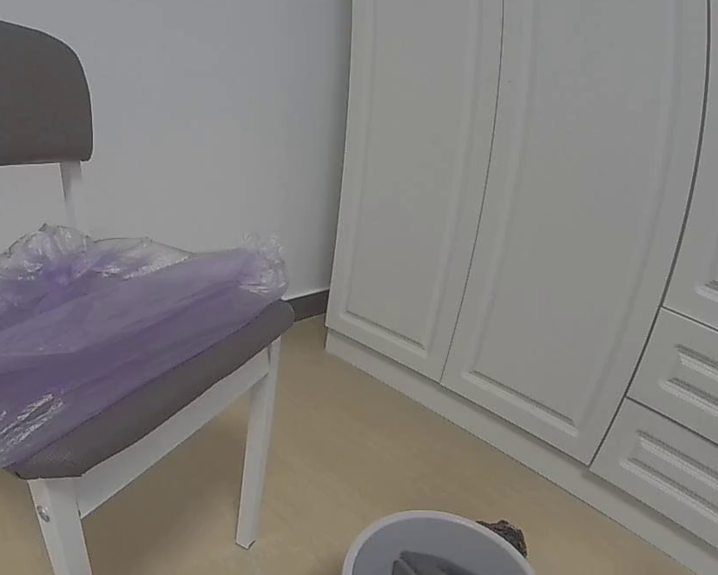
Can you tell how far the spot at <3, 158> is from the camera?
I'd say 0.458 metres.
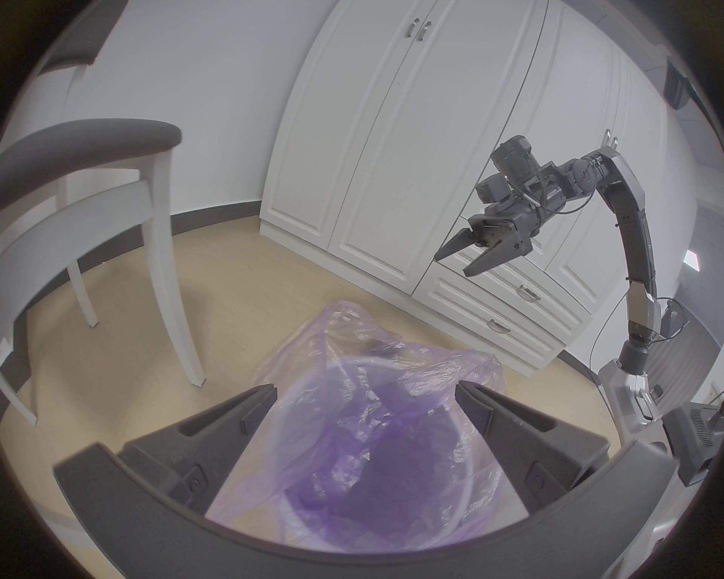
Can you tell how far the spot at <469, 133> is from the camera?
I'd say 0.470 metres.
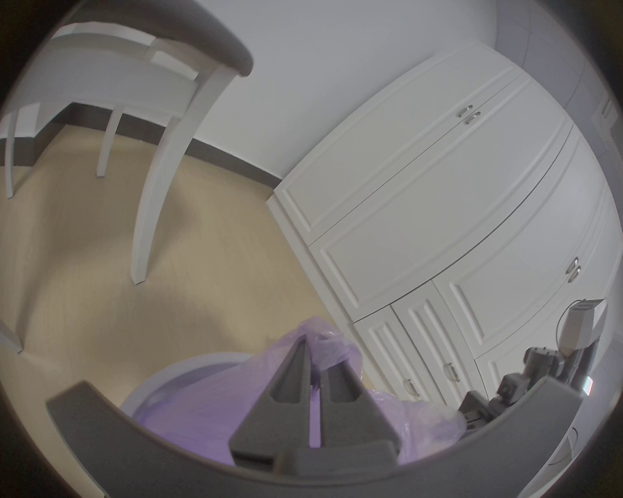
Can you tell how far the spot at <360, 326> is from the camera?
I'd say 0.654 metres.
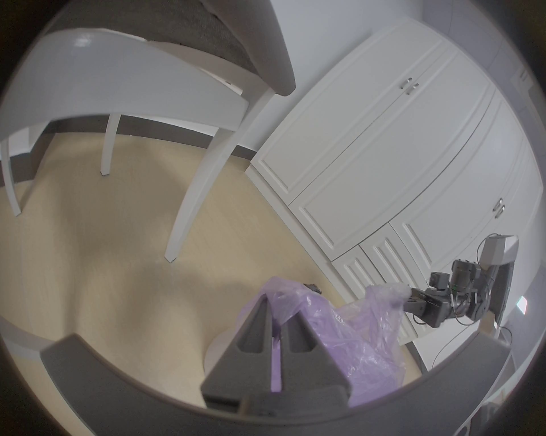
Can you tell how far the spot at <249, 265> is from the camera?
I'd say 0.502 metres.
